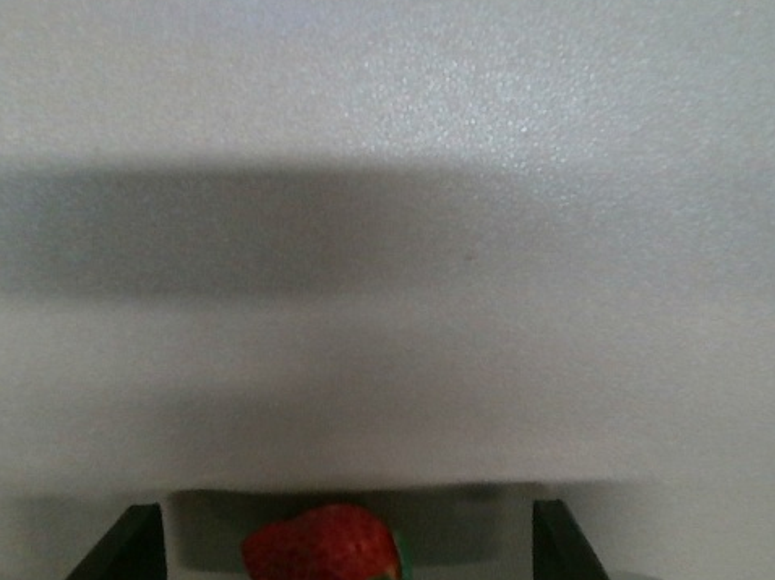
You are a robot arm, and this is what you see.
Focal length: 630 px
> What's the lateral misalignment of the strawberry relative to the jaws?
Best guess: 0.1 in left.
